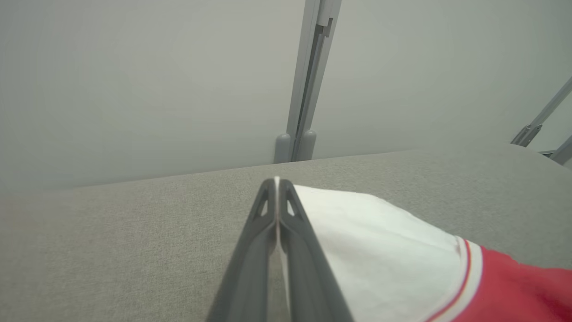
depth of the spot at pixel (112,191) 21.9cm.
distance from the spot at pixel (501,195) to the spot at pixel (112,191)? 47.7cm.
What's the distance between the spot at pixel (91,153) and the spot at pixel (37,48)? 19.5cm.
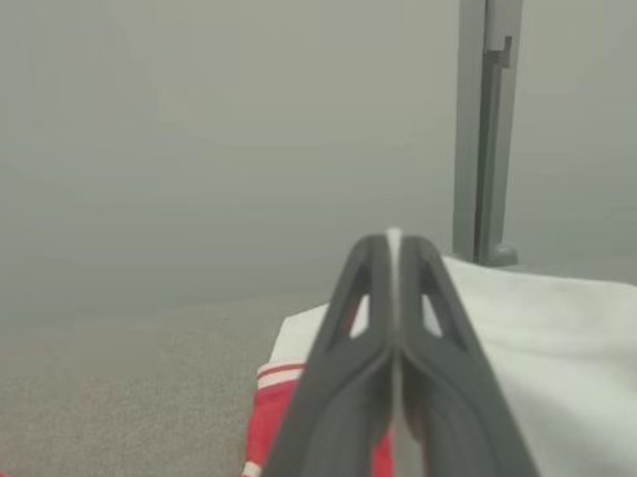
depth of the spot at pixel (306,197) 70.2cm.
distance from the spot at pixel (276,273) to the spot at pixel (306,197)? 9.6cm.
What's the distance between the spot at pixel (247,88) and the spot at pixel (565,139)? 37.1cm.
